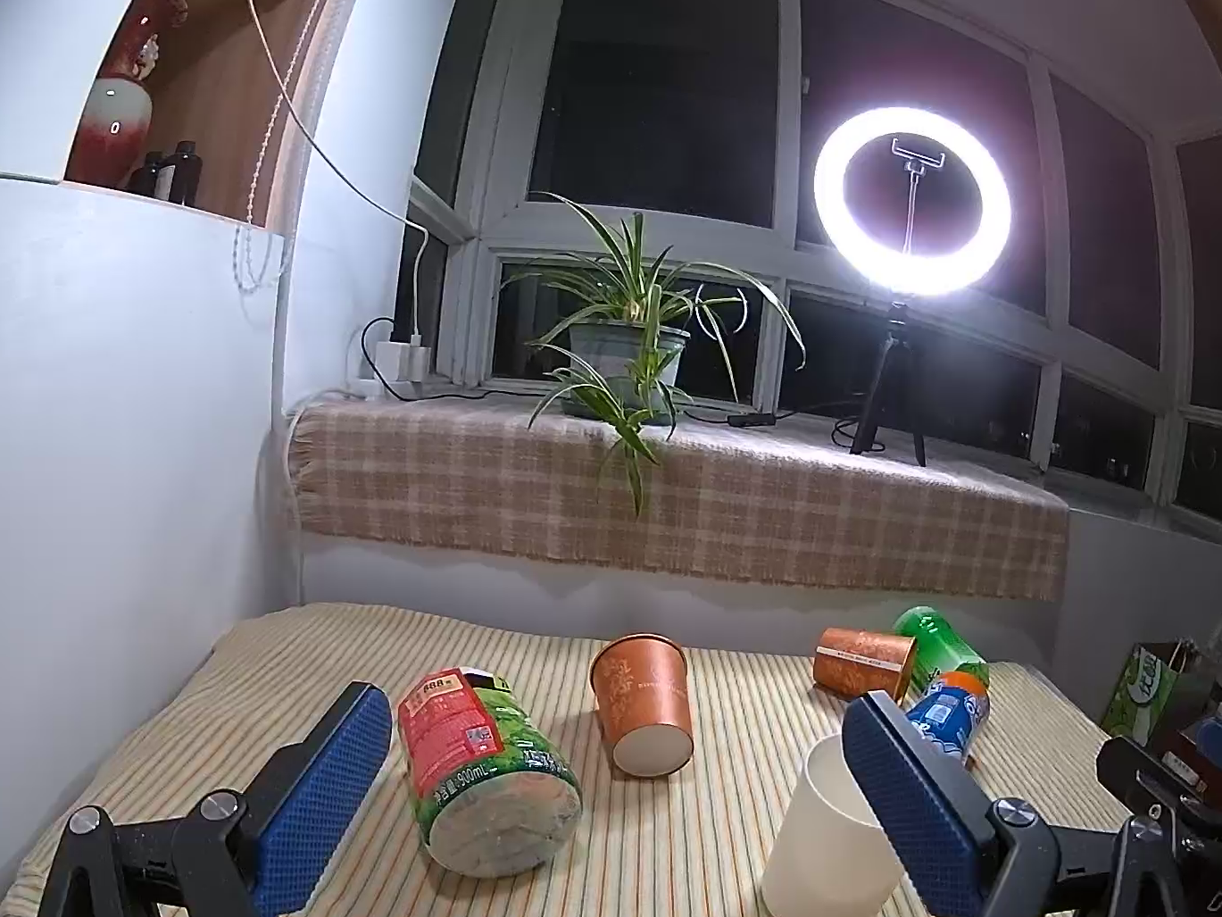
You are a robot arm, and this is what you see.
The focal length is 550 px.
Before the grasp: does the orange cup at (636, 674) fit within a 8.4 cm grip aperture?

Yes.

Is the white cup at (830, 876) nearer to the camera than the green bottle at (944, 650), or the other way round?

Pretty sure it's the white cup.

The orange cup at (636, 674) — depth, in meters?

0.357 m or so.

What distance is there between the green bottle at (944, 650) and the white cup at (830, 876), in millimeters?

About 322 mm, straight-line.

